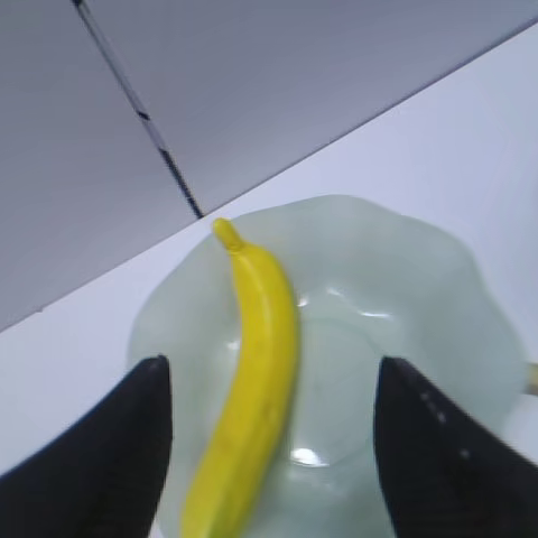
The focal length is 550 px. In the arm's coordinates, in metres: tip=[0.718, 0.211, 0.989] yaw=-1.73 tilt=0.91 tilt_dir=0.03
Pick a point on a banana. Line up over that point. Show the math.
Banana: pixel (256, 349)
Where the gripper would land: (356, 498)
Error right in the image: about -0.050 m
Error up in the image: about 0.077 m
Image right, in the arm's axes = (cos(yaw), sin(yaw)) = (cos(-1.73), sin(-1.73)) = (-0.159, -0.987)
Image up, in the arm's axes = (-sin(yaw), cos(yaw)) = (0.987, -0.159)
Move = error right * image right + error up * image up = -0.050 * (-0.159, -0.987) + 0.077 * (0.987, -0.159) = (0.084, 0.037) m
Target = tip + move = (0.718, 0.211) + (0.084, 0.037) = (0.802, 0.248) m
Length of the move = sqrt(0.084^2 + 0.037^2) = 0.092 m
Lined up before moving (within 0.02 m)? 0.092 >= 0.02, so no
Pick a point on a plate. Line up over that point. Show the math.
Plate: pixel (426, 325)
Where the gripper would land: (356, 498)
Error right in the image: about 0.050 m
Error up in the image: about 0.092 m
Image right, in the arm's axes = (cos(yaw), sin(yaw)) = (cos(-1.73), sin(-1.73)) = (-0.159, -0.987)
Image up, in the arm's axes = (-sin(yaw), cos(yaw)) = (0.987, -0.159)
Move = error right * image right + error up * image up = 0.050 * (-0.159, -0.987) + 0.092 * (0.987, -0.159) = (0.083, -0.064) m
Target = tip + move = (0.718, 0.211) + (0.083, -0.064) = (0.801, 0.147) m
Length of the move = sqrt(0.083^2 + (-0.064)^2) = 0.105 m
Lined up before moving (within 0.02 m)? 0.105 >= 0.02, so no
